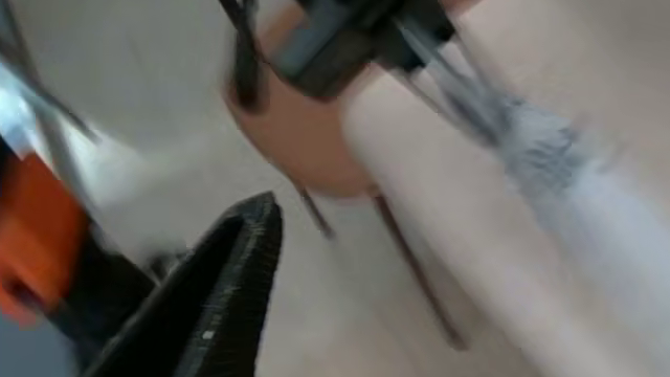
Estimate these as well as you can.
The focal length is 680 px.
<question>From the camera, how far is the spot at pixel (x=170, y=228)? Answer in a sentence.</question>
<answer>The spot at pixel (x=170, y=228) has a depth from the camera of 1.69 m.</answer>
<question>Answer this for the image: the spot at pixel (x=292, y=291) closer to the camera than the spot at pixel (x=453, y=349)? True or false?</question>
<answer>False.</answer>
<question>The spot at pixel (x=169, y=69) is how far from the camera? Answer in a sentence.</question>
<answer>The spot at pixel (x=169, y=69) has a depth from the camera of 2.06 m.</answer>
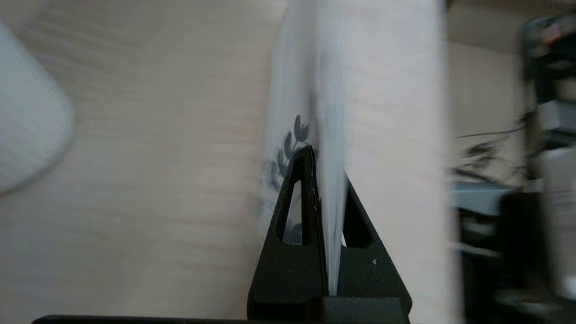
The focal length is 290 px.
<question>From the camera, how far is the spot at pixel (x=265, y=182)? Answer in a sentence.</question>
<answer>The spot at pixel (x=265, y=182) has a depth from the camera of 0.18 m.</answer>
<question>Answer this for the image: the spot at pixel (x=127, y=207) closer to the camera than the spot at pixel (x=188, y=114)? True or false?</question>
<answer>True.</answer>
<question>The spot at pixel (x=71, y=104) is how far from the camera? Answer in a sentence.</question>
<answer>The spot at pixel (x=71, y=104) has a depth from the camera of 0.20 m.</answer>
